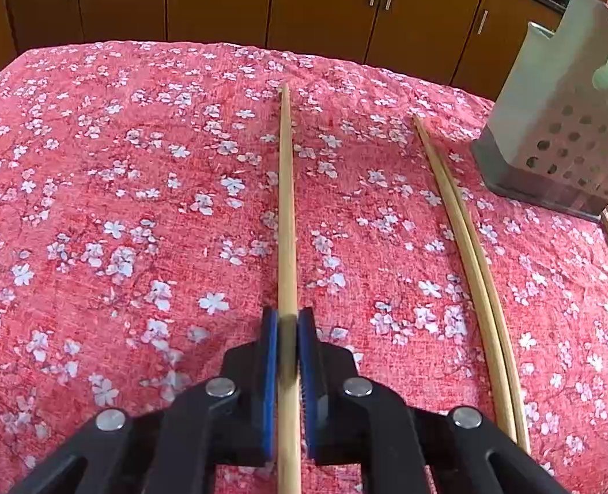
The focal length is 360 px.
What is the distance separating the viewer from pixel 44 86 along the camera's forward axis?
0.21 meters

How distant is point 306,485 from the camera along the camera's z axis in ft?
0.32

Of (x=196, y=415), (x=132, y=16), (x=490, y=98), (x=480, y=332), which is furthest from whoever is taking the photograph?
(x=490, y=98)

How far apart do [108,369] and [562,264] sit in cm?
24.7

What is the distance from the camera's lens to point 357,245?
0.16 metres

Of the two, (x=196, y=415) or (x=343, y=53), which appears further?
(x=343, y=53)

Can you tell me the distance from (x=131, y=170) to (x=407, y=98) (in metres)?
0.21

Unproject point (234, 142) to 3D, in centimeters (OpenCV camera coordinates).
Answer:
(-3.9, -6.0, 19.3)

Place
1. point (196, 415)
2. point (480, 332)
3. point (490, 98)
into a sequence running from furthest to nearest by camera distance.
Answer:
1. point (490, 98)
2. point (480, 332)
3. point (196, 415)

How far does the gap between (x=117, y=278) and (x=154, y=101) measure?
0.447ft

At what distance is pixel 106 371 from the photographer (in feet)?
0.35

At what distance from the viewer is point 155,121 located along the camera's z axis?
0.640ft

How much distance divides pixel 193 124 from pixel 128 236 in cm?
8.9

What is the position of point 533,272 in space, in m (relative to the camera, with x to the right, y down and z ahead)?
(0.132, 0.016, 0.172)

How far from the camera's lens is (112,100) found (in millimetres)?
204

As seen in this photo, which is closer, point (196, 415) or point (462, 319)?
point (196, 415)

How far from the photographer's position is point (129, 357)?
113 mm

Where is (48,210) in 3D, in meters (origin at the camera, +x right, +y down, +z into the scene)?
(-0.127, -0.017, 0.143)

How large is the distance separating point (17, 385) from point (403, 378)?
149mm

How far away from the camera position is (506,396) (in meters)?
0.12

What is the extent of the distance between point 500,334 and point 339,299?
0.251 ft

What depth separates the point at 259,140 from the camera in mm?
196

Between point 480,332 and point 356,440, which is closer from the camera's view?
point 356,440
